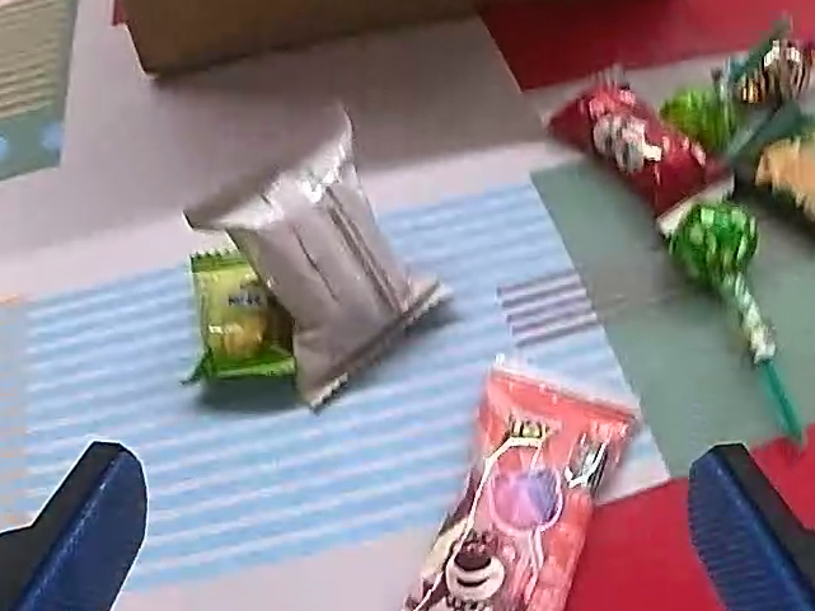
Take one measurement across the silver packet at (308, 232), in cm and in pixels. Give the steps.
Physical size ≈ 5.7 cm
Edges: (267, 169), (384, 350)
Size in the image = √((384 − 267)² + (350 − 169)²) = 216 px
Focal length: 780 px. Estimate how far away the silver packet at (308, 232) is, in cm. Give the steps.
Distance from the camera = focal length × physical size ÷ size in the image = 780 × 5.7 ÷ 216 = 20.6 cm
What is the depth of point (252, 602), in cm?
17.3
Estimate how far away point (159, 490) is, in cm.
19.2
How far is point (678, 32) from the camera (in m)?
0.301
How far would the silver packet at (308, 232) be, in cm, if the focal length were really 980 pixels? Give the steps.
Distance from the camera = focal length × physical size ÷ size in the image = 980 × 5.7 ÷ 216 = 25.9 cm
